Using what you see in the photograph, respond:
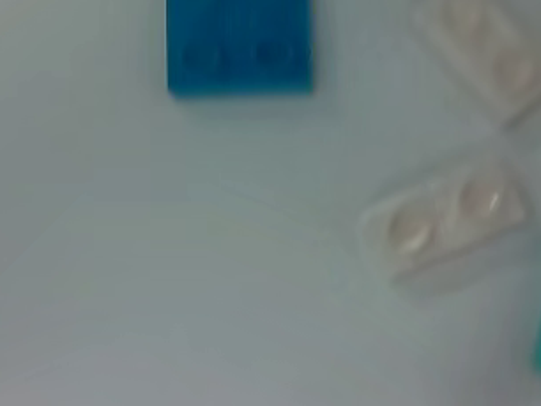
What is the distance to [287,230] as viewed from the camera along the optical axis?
9.11 inches

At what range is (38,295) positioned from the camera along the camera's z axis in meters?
0.23

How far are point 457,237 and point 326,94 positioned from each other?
0.04 m

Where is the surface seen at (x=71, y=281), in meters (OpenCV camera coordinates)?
(-0.044, 0.017, 0.234)

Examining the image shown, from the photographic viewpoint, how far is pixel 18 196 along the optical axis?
237mm

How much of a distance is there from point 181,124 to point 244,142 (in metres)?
0.01

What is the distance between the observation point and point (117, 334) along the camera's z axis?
23.3 centimetres

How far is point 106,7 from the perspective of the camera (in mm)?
239

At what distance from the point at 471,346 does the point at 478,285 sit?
1.3 centimetres

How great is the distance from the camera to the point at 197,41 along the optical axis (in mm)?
227

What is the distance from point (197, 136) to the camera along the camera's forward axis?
0.23m

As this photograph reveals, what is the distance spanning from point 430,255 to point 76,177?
0.259 feet

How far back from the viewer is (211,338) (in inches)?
9.09

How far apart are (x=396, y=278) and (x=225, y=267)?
0.120 ft

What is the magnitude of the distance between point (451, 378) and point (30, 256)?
3.71 inches

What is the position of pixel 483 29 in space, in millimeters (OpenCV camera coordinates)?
(44, -36, 225)

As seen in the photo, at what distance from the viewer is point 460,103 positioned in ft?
0.76

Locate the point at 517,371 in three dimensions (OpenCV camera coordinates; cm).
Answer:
(5.1, 3.5, 22.5)
